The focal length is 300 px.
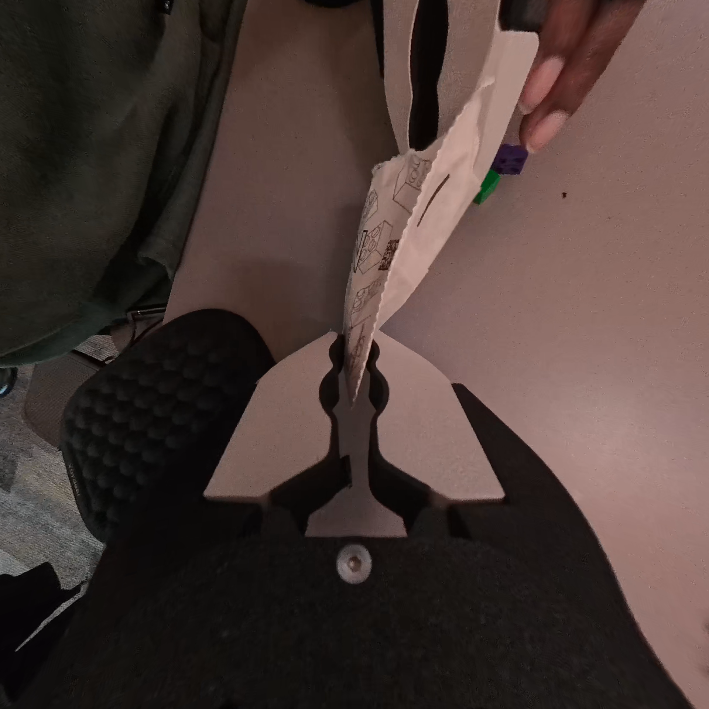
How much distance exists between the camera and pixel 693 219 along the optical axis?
0.481 feet

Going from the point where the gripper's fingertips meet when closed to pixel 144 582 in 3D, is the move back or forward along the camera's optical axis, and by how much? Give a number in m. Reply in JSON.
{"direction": "back", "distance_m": 0.094}

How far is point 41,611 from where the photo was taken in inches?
24.51

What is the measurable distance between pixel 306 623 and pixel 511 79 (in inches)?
5.53

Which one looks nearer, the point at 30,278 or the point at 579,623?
the point at 579,623

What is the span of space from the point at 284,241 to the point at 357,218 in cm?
5.1

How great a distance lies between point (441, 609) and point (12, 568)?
209.7 cm

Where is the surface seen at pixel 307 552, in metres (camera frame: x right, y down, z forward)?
(-0.008, 0.034, 0.051)

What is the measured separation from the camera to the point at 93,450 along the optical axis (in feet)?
0.692

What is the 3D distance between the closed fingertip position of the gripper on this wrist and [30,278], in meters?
0.180

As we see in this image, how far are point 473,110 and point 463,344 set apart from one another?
109 millimetres

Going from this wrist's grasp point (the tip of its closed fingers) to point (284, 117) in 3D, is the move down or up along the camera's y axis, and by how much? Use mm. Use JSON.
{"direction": "up", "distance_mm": 151}

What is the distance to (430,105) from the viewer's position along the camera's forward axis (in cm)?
12.1

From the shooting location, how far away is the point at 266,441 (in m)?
0.076

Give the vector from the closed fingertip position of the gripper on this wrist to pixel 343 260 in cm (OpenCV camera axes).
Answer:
(-0.7, -5.1, 4.5)

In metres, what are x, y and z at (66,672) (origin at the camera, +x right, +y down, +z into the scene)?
(-0.040, 0.044, 0.041)

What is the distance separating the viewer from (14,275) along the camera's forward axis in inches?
6.11

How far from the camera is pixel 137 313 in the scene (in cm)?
26.1

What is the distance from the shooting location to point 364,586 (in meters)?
0.047

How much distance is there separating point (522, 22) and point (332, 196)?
127mm

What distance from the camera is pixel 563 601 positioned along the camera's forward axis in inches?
1.79

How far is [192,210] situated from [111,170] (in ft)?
0.167

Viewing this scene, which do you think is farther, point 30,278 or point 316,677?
point 30,278

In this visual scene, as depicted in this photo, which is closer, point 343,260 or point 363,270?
point 363,270

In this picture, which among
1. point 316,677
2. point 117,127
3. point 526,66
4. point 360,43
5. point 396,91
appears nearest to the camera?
point 316,677

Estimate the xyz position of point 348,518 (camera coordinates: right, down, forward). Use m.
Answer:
(-0.004, 0.103, 0.186)

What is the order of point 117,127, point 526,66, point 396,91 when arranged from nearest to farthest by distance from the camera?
1. point 526,66
2. point 396,91
3. point 117,127
